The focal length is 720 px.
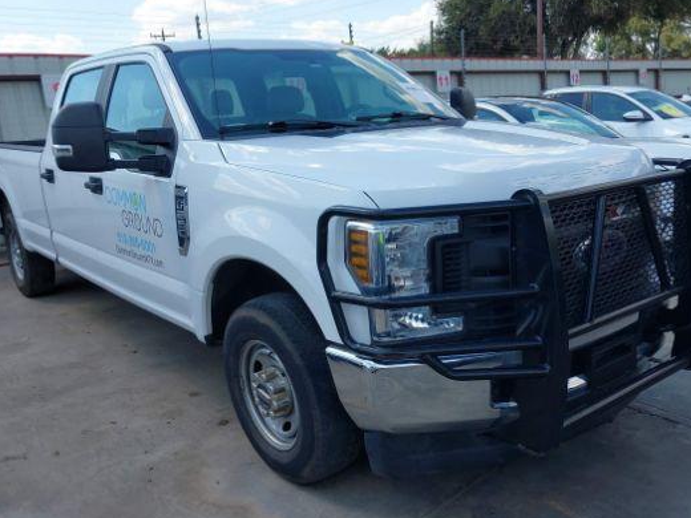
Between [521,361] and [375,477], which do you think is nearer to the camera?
[521,361]

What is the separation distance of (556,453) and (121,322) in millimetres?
3805

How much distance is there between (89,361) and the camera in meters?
5.03

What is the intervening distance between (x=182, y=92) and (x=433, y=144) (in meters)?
1.38

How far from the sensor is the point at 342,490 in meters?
3.20

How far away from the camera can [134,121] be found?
4174 millimetres

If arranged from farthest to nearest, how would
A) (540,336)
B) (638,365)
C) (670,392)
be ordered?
1. (670,392)
2. (638,365)
3. (540,336)

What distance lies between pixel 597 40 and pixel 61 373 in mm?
54154

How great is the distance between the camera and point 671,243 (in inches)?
119

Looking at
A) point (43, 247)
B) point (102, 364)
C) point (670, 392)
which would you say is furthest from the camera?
point (43, 247)

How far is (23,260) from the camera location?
664 centimetres

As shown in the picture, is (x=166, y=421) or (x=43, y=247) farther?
(x=43, y=247)

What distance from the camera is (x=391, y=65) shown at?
15.3 ft

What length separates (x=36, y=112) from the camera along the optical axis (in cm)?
987

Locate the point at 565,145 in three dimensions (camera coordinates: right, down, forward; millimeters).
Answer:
(972, -502, 3162)

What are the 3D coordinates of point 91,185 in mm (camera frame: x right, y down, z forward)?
(-1586, -459, 4507)

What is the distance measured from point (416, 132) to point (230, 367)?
148 cm

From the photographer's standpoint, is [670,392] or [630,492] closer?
[630,492]

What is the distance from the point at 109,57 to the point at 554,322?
3502 millimetres

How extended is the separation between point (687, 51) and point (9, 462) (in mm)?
63407

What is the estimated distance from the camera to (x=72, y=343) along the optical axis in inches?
215

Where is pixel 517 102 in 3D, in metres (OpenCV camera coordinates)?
(2.21, -2.00, 9.19)

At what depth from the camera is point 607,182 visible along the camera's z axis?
2.72 meters
